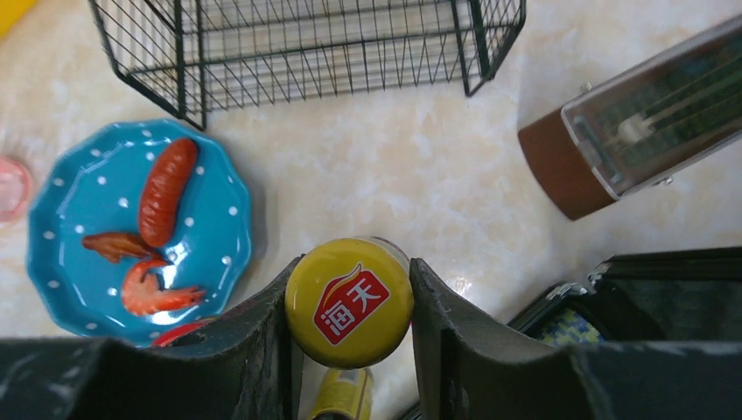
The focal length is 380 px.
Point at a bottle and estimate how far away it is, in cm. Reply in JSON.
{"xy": [344, 402], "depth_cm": 25.9}
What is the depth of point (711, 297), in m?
0.205
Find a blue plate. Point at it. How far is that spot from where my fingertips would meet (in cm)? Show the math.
Where the fingertips would meet: pixel (361, 264), depth ≈ 14.9 cm
Blue plate: pixel (86, 205), depth ≈ 33.6 cm
Forward = object depth - fingertip depth = 33.6 - 14.9 = 18.7 cm
Right of the fingertips ≈ -25.2 cm
Down from the fingertips ≈ -2.7 cm
Total distance = √(forward² + right² + down²) = √(18.7² + (-25.2)² + (-2.7)²) = 31.5 cm
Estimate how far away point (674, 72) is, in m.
0.203
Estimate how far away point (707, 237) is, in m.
0.324
